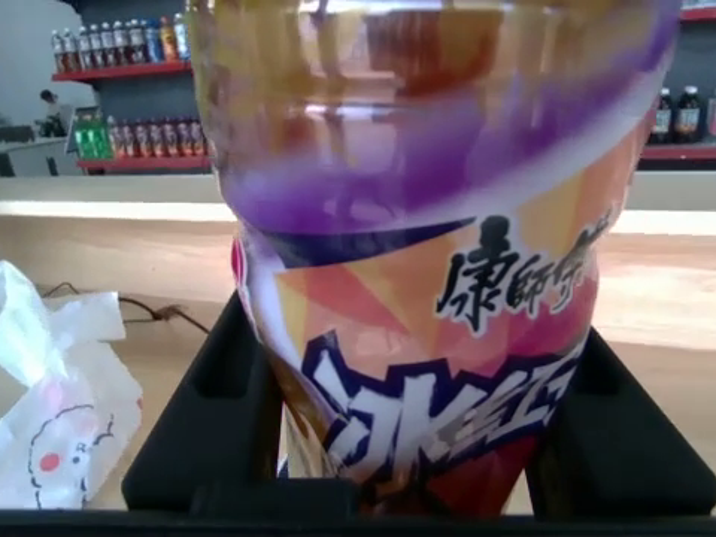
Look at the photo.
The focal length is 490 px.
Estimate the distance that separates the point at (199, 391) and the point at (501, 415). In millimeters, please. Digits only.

50

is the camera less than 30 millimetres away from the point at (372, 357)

No.

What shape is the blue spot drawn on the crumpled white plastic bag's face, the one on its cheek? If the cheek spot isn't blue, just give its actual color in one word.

Red

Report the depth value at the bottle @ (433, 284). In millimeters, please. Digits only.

63

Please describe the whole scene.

A bottle with a purple, orange and red label fills the middle of the view, between the black fingers of a gripper. A crumpled white plastic bag with a face drawn on it lies on the left, near a dark cable and a pale wooden surface. In the background, rows of bottles stand on shelves against a dark wall, and a person is partly visible at the far left.

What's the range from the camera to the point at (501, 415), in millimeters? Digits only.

76

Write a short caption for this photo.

A colorful drink bottle with Chinese lettering is seen up close between black gripper fingers, with shelves of drinks behind it.

